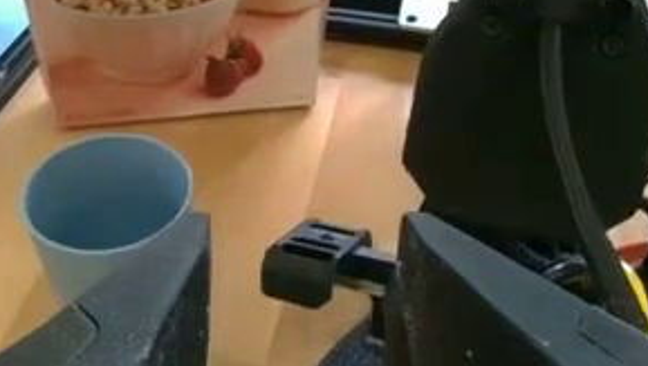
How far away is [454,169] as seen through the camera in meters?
0.196

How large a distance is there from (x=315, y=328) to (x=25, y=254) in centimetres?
17.6

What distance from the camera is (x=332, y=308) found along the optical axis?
41.2cm

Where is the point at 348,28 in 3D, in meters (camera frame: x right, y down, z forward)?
(0.020, -0.128, 0.599)

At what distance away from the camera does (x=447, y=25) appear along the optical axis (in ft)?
0.609

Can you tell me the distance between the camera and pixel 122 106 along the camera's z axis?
0.502 metres

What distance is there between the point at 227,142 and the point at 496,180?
0.333 m

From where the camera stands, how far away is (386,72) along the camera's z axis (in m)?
0.578

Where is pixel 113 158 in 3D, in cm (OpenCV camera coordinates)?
(-10.5, -1.2, 35.3)

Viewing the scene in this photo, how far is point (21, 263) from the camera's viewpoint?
0.416 metres

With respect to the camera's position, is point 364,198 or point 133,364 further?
point 364,198

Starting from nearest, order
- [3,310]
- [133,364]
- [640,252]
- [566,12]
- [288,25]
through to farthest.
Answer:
1. [133,364]
2. [566,12]
3. [3,310]
4. [640,252]
5. [288,25]

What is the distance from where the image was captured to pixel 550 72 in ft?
0.586

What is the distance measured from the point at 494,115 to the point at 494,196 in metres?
0.022

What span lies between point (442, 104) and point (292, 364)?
23.0 centimetres

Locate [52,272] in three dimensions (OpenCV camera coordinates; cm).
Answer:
(-12.2, 4.1, 32.0)

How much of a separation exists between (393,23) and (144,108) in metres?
0.221

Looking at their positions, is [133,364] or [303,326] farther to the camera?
[303,326]

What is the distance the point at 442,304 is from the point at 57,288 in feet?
0.917

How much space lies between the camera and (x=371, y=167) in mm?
499

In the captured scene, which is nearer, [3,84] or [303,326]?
[303,326]

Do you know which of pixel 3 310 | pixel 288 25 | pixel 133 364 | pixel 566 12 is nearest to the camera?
pixel 133 364

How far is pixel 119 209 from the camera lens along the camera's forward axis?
1.211 feet
